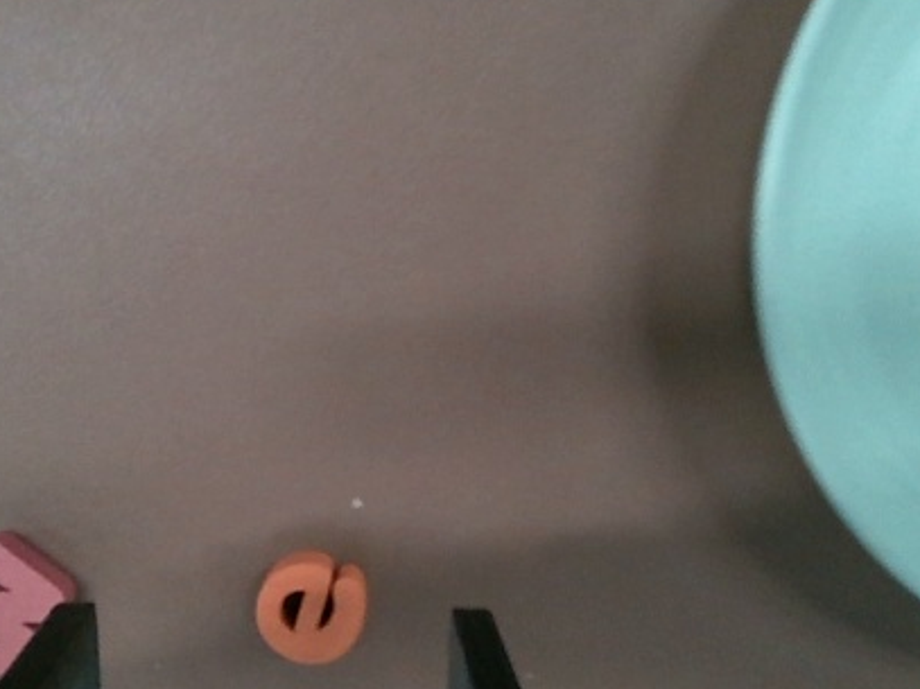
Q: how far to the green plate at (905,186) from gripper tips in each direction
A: right 5.2 inches, up 3.4 inches, forward 1.2 inches
